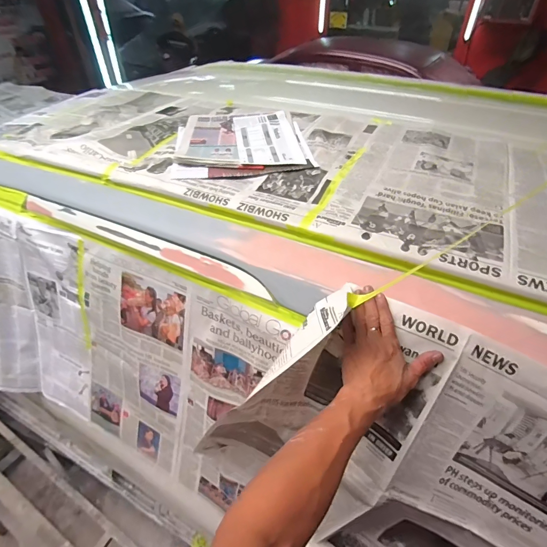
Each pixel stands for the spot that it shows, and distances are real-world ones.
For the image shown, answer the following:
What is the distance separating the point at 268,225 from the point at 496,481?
0.536m

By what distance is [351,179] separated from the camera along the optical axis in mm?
715

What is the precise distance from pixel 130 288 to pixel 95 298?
123 mm

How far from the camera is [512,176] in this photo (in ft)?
2.420

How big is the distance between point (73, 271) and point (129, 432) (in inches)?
17.95

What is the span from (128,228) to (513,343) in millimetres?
706

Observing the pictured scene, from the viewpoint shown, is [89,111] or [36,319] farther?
[89,111]

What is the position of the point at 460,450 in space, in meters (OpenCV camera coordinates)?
(0.282, 0.268, 0.513)

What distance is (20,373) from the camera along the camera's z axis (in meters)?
1.051

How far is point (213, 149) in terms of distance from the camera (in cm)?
82.8

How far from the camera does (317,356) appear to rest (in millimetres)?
554

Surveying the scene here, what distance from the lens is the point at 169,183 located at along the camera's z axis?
0.707 m

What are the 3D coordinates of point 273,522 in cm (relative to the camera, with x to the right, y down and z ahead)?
(0.0, 22.7, 30.9)

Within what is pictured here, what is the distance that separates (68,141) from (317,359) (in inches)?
32.74

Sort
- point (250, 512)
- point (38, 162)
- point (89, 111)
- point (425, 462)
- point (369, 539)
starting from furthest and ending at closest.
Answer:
1. point (89, 111)
2. point (38, 162)
3. point (369, 539)
4. point (425, 462)
5. point (250, 512)

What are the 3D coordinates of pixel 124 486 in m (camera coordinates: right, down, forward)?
(-0.712, 1.023, 1.627)

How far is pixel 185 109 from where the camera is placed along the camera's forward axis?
3.506 ft

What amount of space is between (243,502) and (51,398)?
3.303 feet

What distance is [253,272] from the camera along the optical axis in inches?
23.72

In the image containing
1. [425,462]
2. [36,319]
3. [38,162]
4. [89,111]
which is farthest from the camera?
[89,111]

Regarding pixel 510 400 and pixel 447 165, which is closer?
pixel 510 400

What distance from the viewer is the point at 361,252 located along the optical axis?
565mm
